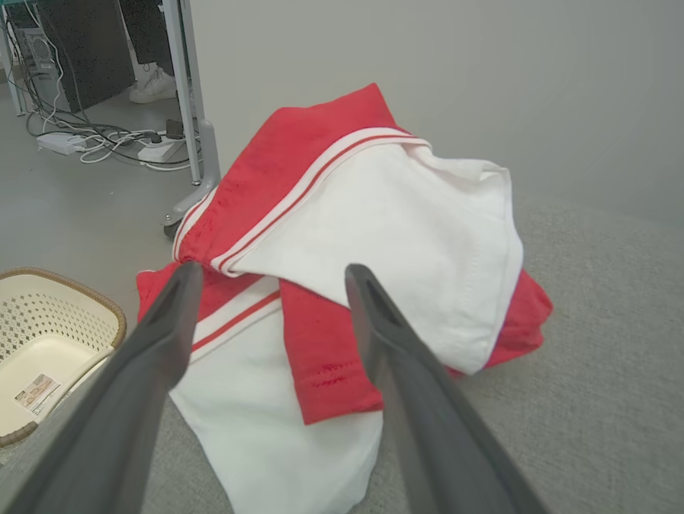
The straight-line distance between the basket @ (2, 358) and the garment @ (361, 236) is 73 centimetres.
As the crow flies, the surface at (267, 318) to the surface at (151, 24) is 178 centimetres.
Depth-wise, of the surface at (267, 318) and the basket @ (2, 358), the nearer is the surface at (267, 318).
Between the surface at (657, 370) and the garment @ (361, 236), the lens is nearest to the garment @ (361, 236).
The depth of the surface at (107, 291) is 75 centimetres.
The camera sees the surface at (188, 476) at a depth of 17 centimetres.
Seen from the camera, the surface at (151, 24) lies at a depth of 143 centimetres.
